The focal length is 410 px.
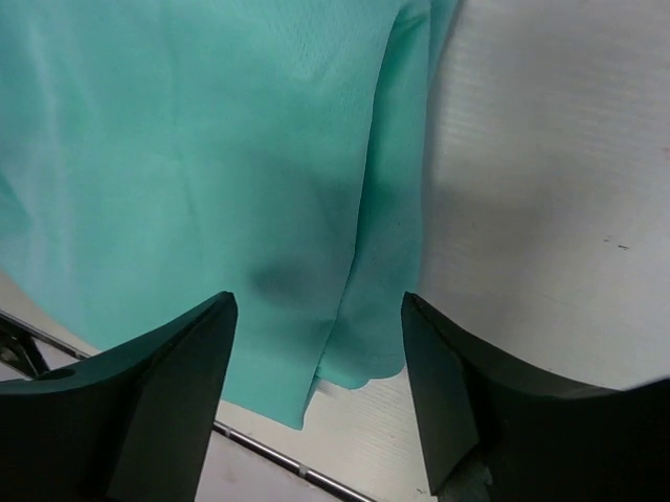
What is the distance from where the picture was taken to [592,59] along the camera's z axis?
10.1 centimetres

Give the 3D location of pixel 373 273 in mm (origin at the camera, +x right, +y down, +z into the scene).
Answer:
(15, 6, 158)

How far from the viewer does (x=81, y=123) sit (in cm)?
17.7

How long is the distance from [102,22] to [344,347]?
156mm

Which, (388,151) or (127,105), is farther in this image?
(127,105)

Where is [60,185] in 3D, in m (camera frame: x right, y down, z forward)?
(-0.140, -0.037, 0.207)

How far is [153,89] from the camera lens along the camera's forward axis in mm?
151

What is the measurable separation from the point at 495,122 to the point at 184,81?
105mm

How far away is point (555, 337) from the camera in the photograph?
15.2cm

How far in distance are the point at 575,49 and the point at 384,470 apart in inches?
9.68

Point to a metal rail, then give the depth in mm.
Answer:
(262, 451), 311 mm

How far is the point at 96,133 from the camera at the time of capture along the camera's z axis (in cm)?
17.7

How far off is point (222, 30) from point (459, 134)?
0.261 feet

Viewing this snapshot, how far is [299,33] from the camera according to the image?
0.117 m

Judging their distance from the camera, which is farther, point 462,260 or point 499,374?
point 462,260

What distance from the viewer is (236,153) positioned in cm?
15.1

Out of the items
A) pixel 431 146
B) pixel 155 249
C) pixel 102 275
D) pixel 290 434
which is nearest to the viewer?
pixel 431 146

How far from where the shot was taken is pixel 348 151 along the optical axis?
133 millimetres
